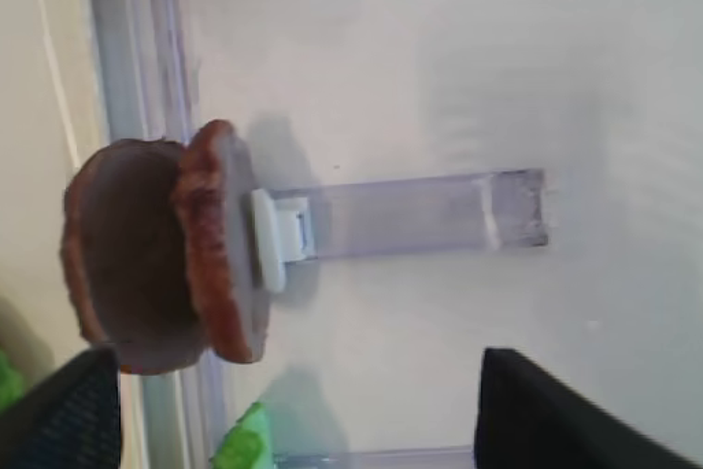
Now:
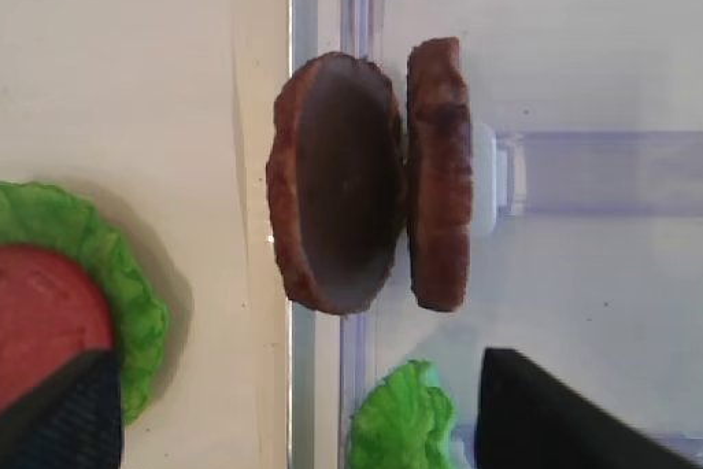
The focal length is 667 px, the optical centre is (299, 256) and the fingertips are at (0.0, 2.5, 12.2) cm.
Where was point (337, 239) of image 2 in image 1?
[144, 307]
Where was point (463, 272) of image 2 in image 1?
[239, 331]
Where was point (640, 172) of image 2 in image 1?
[421, 215]
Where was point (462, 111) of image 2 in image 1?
[210, 196]
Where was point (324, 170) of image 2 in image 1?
[119, 249]
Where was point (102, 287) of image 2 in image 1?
out of view
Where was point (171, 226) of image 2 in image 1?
[26, 299]
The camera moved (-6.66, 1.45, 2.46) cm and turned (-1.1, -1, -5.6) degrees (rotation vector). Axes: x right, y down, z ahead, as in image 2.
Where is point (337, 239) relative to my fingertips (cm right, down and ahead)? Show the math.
Same point in image 1: (144, 307)
Lens distortion: small
Without the rotation = (144, 307) rotated by (1.1, 1, 5.6) degrees = (153, 279)
Shift in x = 153 − 337 = -184 px
Pixels from centre = 153 − 299 = -146 px
Depth = (focal length × move right − pixels from centre × move ahead) ÷ shift = (667 × (-6.66) − (-146) × 2.46) ÷ (-184) = (-4442.22 − (-359.16)) ÷ (-184) = -4083.06 ÷ (-184) = 22.2 cm
Right of the camera = (x − centre x) × depth ÷ focal length = (337 − 299) × 22.2 ÷ 667 = 1.3 cm
Down from the camera = (y − centre y) × depth ÷ focal length = (239 − 256) × 22.2 ÷ 667 = -0.6 cm
Offset = (right, down, depth) − fingertips = (1.3, -0.6, 22.2) − (0.0, 2.5, 12.2) = (1.3, -3.1, 10.0) cm
Is that point where the fingertips would close? no
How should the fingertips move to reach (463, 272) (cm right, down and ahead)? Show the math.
Same point in image 1: (239, 331)
Lens distortion: small
Without the rotation = (239, 331) rotated by (1.1, 1, 5.6) degrees = (244, 312)
Shift in x = 244 − 463 = -219 px
Pixels from centre = 244 − 299 = -55 px
Depth = (focal length × move right − pixels from centre × move ahead) ÷ shift = (667 × (-6.66) − (-55) × 2.46) ÷ (-219) = (-4442.22 − (-135.3)) ÷ (-219) = -4306.92 ÷ (-219) = 19.7 cm
Right of the camera = (x − centre x) × depth ÷ focal length = (463 − 299) × 19.7 ÷ 667 = 4.8 cm
Down from the camera = (y − centre y) × depth ÷ focal length = (272 − 256) × 19.7 ÷ 667 = 0.5 cm
Offset = (right, down, depth) − fingertips = (4.8, 0.5, 19.7) − (0.0, 2.5, 12.2) = (4.8, -2.0, 7.5) cm
Is that point where the fingertips would close? no
